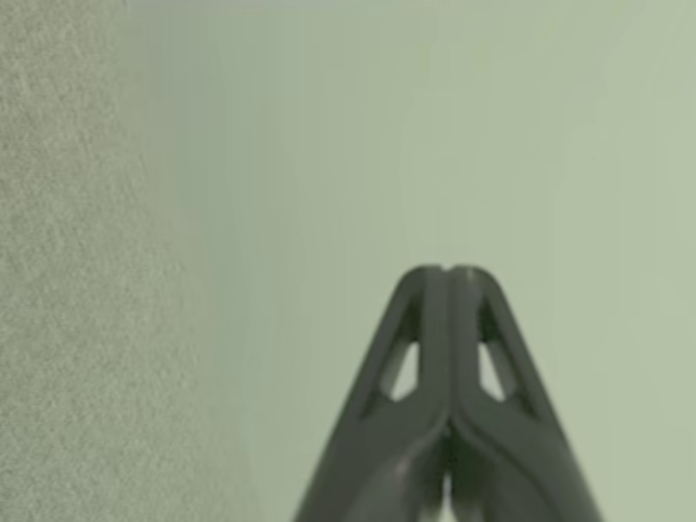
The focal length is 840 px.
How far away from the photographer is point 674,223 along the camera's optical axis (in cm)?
70.3

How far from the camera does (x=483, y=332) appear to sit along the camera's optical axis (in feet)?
0.306

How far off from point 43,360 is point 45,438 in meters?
0.026

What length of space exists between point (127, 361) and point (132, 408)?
1.9 cm

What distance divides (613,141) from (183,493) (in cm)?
45.4

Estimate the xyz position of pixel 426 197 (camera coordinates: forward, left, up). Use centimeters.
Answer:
(72.5, -7.1, 5.7)

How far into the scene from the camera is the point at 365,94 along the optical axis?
26.79 inches

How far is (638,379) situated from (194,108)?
19.50 inches

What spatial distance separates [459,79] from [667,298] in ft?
0.949

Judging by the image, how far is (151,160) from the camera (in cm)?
37.9

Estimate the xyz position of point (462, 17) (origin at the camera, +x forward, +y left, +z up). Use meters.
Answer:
(0.631, -0.090, 0.189)

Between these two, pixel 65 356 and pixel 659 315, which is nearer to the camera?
pixel 65 356

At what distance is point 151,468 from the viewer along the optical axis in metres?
0.360

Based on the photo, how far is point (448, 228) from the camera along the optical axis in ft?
2.423

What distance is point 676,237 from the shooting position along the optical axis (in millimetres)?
711

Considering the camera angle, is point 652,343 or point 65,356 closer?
point 65,356

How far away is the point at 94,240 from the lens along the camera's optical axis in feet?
1.034

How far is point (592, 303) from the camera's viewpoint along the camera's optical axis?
76.5 centimetres

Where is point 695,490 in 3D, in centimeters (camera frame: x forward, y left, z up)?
(88.7, -38.4, -25.2)

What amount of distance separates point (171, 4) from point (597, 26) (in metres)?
0.332
